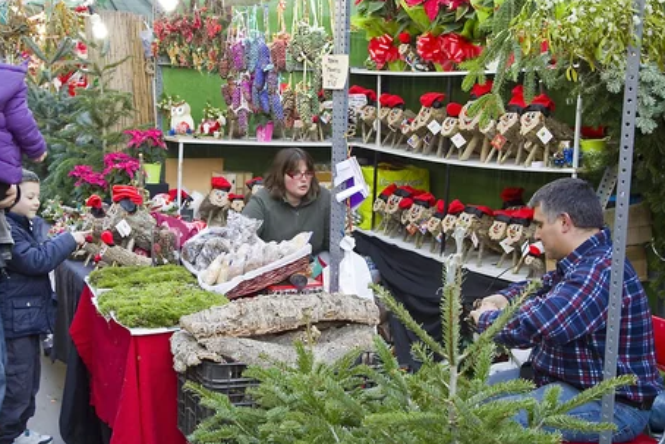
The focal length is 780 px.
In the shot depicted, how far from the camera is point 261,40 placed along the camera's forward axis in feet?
18.6

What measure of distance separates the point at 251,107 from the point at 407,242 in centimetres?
155

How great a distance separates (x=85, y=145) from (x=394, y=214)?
226cm

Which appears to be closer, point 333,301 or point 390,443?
point 390,443

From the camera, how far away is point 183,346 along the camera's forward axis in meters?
2.46

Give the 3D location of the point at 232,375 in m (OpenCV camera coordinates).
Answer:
(-0.31, 0.47, 2.37)

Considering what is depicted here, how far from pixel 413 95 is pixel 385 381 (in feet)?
16.2

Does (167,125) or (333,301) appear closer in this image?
(333,301)

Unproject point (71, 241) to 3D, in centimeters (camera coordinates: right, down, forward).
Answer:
(-113, 8, 332)

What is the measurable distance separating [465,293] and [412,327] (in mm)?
3153

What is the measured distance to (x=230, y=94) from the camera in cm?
587

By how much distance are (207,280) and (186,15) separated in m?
3.35

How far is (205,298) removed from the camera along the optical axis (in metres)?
2.90

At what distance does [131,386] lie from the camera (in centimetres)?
266

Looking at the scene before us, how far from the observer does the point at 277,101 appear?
578 cm

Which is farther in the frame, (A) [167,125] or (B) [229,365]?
(A) [167,125]

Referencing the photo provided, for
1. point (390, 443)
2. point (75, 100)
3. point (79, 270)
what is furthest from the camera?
point (75, 100)

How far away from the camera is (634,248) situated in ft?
12.7

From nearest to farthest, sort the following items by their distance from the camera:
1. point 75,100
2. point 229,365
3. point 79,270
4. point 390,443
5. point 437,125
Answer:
1. point 390,443
2. point 229,365
3. point 79,270
4. point 437,125
5. point 75,100

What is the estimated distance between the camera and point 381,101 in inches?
231

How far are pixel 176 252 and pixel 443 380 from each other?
233cm

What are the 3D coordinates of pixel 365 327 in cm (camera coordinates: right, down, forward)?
(11, 36, 264)

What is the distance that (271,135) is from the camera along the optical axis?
6.01 m
